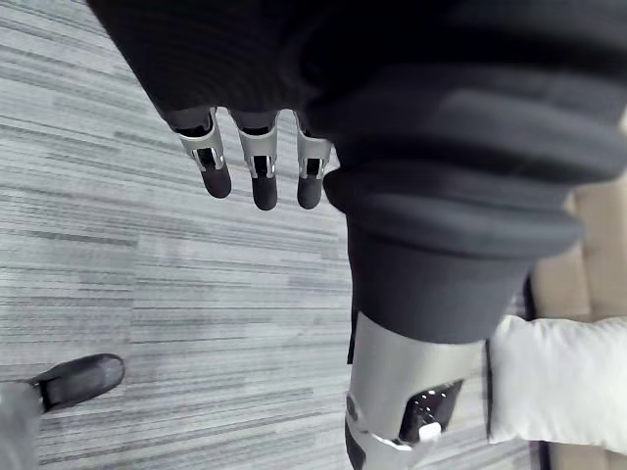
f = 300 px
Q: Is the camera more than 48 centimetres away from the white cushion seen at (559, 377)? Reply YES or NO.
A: YES
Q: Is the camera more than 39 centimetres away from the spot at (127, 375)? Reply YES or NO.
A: YES
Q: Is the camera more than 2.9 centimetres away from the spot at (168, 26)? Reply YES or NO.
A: YES
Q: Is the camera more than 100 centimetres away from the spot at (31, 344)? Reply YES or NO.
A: NO
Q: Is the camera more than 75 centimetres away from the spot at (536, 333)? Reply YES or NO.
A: YES
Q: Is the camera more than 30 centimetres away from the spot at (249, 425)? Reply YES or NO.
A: YES
